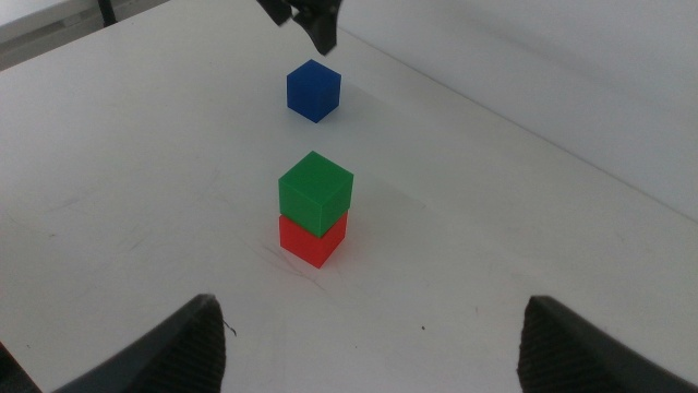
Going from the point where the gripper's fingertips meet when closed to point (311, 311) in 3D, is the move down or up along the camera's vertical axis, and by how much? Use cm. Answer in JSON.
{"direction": "down", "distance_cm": 8.4}

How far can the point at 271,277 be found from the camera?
512 mm

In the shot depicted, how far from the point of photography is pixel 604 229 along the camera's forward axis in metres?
0.599

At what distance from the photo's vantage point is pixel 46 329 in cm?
45.8

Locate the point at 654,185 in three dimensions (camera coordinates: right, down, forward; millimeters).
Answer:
(385, -13, 625)

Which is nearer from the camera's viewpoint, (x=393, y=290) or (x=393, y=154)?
(x=393, y=290)

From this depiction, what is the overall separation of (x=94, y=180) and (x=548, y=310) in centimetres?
57.5

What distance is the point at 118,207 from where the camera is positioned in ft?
1.805

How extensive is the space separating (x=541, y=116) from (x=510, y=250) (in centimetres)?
21.3

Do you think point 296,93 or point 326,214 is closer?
point 326,214

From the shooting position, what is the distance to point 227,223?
0.551 metres

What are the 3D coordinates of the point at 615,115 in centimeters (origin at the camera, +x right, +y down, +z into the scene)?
(32.4, -9.7, 60.3)

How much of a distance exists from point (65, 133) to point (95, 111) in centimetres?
4.7

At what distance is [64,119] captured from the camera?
0.628 metres

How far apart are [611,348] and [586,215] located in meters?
0.574

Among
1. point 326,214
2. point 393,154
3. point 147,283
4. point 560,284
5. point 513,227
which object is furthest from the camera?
point 393,154

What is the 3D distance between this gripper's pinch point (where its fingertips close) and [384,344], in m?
0.378

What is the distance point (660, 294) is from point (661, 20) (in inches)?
11.52

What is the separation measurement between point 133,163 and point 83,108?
125 millimetres

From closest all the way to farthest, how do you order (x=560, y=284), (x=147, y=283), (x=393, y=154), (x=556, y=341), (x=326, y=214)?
(x=556, y=341), (x=326, y=214), (x=147, y=283), (x=560, y=284), (x=393, y=154)

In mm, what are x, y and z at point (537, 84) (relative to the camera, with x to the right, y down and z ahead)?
(245, -144, 646)

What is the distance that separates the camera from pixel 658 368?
0.280 feet

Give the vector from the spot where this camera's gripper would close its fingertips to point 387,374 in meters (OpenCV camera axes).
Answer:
(0.029, 0.135, 0.341)

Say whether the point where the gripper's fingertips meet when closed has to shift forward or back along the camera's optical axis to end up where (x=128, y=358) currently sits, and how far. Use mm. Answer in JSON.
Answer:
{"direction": "back", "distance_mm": 35}

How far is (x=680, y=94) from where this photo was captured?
0.543 meters

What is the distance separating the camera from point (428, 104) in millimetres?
717

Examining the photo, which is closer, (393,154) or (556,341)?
(556,341)
